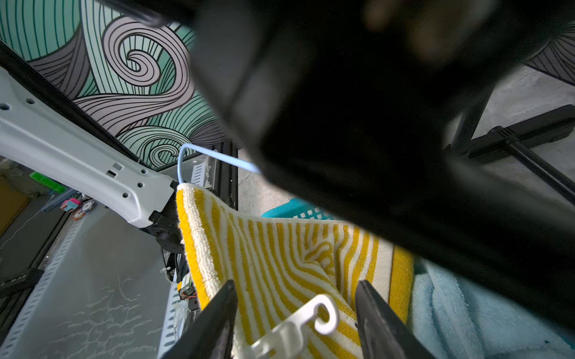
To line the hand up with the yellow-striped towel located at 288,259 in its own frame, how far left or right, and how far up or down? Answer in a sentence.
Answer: To line the gripper up with the yellow-striped towel located at 288,259 in its own frame, it should move 0.2 in to the left and 2.2 in down.
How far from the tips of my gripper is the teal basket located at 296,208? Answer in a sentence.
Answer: The gap from the gripper tips to the teal basket located at 296,208 is around 7.2 in.
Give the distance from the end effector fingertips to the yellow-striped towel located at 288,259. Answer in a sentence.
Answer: The gap from the gripper tips to the yellow-striped towel located at 288,259 is around 3.5 in.
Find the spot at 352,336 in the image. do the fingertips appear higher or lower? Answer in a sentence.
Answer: In the image, the fingertips appear higher than the spot at 352,336.
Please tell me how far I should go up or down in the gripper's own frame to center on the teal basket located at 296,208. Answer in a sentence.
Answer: The up/down move of the end effector in its own frame that lines it up with the teal basket located at 296,208 is 2.8 in down.
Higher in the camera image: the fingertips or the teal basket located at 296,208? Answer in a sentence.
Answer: The teal basket located at 296,208 is higher in the camera image.
